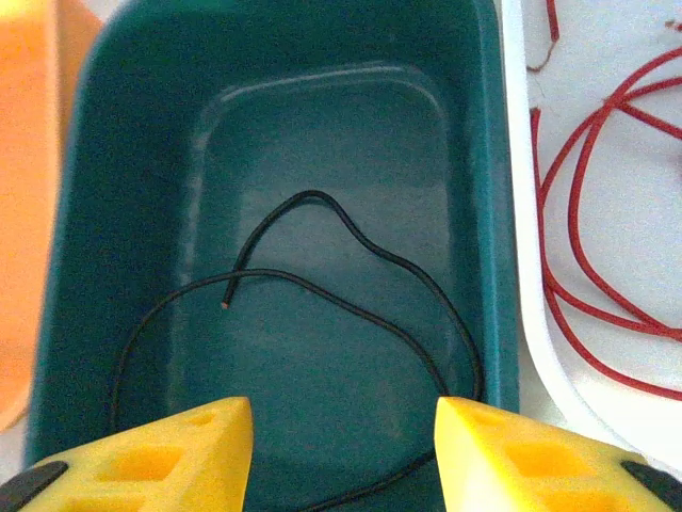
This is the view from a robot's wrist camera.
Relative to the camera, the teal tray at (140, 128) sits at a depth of 19 centimetres.
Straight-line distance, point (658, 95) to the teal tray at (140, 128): 22 centimetres.
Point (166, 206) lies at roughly 21 centimetres from the camera.
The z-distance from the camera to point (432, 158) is 18 centimetres.
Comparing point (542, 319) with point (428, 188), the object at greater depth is point (428, 188).
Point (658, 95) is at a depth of 16 centimetres.
